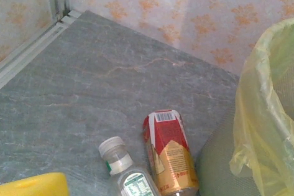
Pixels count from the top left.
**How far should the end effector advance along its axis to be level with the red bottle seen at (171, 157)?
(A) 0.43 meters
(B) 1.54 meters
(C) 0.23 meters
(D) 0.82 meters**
C

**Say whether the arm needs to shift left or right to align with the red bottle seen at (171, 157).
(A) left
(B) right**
A

